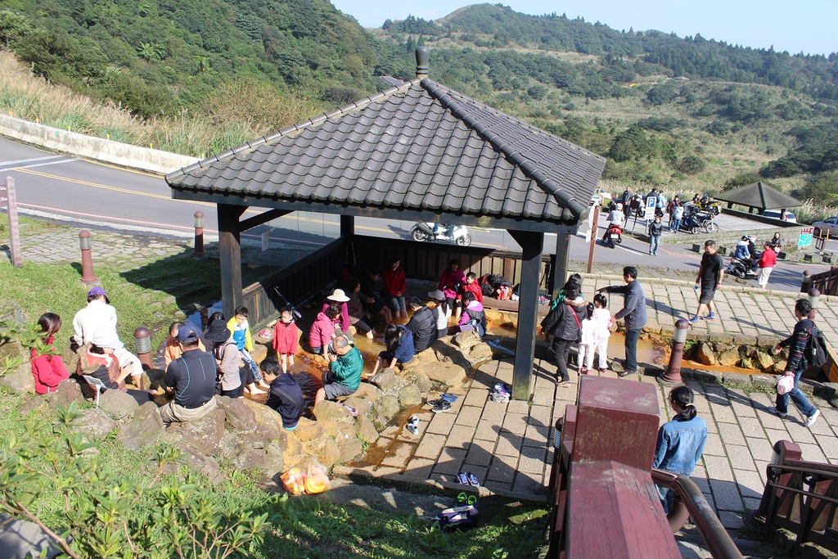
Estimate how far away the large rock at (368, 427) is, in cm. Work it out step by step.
Edges: (355, 419), (378, 438)
Real size ≈ 33.5 cm
Apparent size = √((378 - 355)² + (438 - 419)²) = 30 px
Focal length ≈ 640 px
Distance = focal length × real size / apparent size = 640 × 33.5 / 30 = 714.7 cm
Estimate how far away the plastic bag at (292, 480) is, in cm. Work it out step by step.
Edges: (294, 467), (294, 495)
Real size ≈ 26.5 cm
Apparent size = 495 - 467 = 28 px
Distance = focal length × real size / apparent size = 640 × 26.5 / 28 = 605.7 cm
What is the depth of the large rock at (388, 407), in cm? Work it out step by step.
Edges: (384, 394), (391, 419)
Real size ≈ 32.3 cm
Apparent size = √((391 - 384)² + (419 - 394)²) = 26 px
Distance = focal length × real size / apparent size = 640 × 32.3 / 26 = 795.1 cm
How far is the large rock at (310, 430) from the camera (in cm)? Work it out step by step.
Edges: (293, 430), (324, 430)
Real size ≈ 34.0 cm
Apparent size = 324 - 293 = 31 px
Distance = focal length × real size / apparent size = 640 × 34.0 / 31 = 701.9 cm
